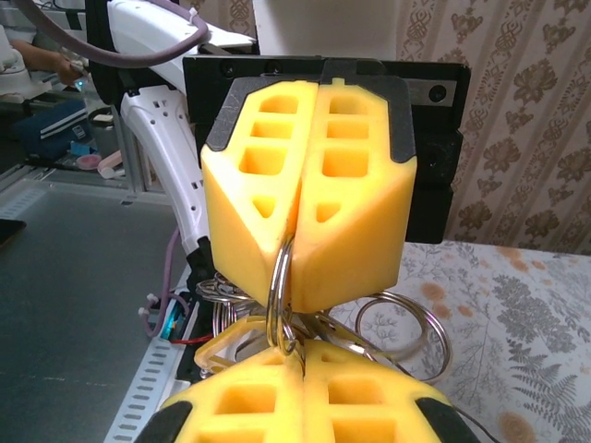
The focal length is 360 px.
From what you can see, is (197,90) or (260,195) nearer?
(260,195)

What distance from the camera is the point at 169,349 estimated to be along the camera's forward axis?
1.509ft

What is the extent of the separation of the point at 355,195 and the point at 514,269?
2.280 ft

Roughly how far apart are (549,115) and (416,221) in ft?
2.127

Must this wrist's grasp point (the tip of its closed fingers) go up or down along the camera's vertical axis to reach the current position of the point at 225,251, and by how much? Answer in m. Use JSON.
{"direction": "up", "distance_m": 0.028}

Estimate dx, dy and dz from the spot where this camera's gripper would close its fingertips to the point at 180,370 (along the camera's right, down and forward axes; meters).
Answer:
(-0.144, 0.145, 0.341)

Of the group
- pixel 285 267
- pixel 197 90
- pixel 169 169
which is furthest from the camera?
pixel 169 169

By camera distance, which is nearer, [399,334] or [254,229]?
[254,229]

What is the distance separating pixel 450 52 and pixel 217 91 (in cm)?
57.1

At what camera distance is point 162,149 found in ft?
1.310

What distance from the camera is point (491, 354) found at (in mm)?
494

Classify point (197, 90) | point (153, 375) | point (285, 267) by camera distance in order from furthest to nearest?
1. point (153, 375)
2. point (197, 90)
3. point (285, 267)

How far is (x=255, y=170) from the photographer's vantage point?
3.48 inches

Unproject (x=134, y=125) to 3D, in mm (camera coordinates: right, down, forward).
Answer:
(-186, -109, 407)

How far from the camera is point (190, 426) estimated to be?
57 mm

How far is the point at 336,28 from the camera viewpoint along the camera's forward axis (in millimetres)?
132

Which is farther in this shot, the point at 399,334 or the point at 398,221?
the point at 399,334

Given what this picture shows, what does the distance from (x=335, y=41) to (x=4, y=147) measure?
3.215ft

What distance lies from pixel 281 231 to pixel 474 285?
621 millimetres

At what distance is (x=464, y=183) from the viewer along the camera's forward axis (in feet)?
2.327

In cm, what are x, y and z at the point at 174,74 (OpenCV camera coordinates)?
(-11.0, -13.1, 31.8)

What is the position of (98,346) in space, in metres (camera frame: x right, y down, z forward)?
(-0.254, 0.159, 0.454)

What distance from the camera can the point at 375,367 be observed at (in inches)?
2.92

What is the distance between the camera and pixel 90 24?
35.7cm

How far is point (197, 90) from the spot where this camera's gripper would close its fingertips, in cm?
9.9

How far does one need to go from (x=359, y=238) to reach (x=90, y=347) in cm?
49.3

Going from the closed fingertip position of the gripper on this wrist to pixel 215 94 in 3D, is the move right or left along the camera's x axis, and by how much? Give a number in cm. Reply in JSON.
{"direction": "left", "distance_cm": 3.1}
